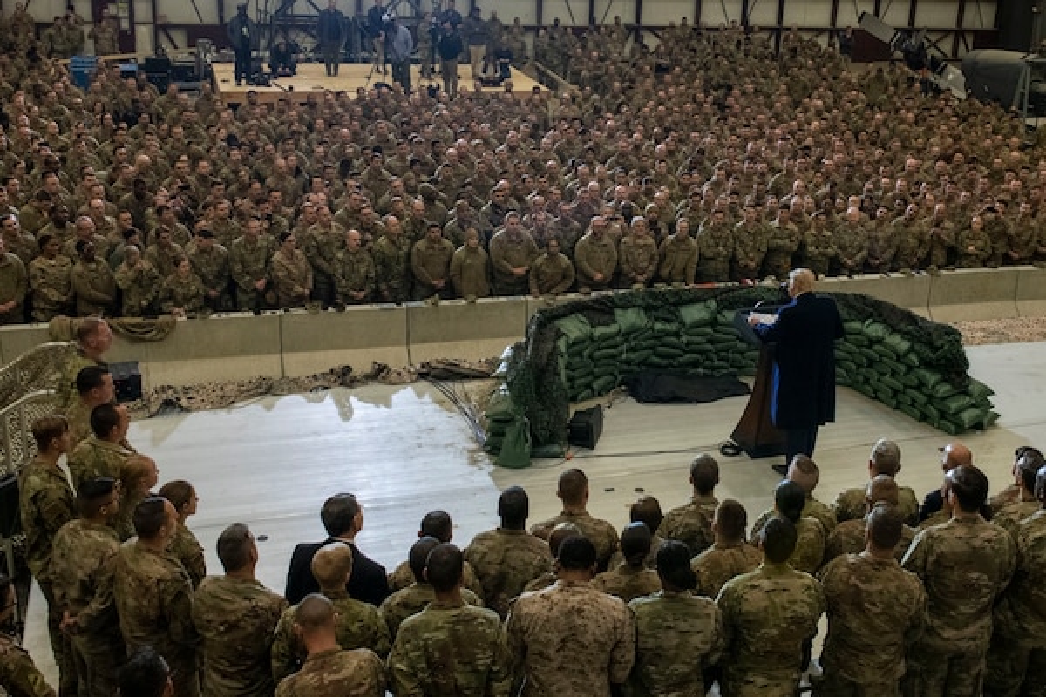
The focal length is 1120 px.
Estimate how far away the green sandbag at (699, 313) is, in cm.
1096.9
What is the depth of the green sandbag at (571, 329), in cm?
1043.8
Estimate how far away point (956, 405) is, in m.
9.977
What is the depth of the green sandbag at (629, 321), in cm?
1080.5
